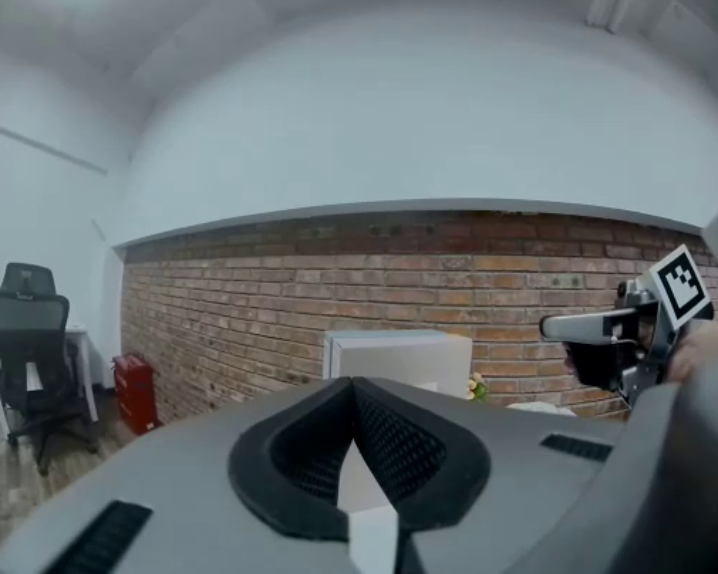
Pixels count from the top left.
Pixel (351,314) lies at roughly 78.4 centimetres from the camera.
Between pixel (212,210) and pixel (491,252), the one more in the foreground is pixel (491,252).
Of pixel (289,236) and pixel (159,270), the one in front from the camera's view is pixel (289,236).
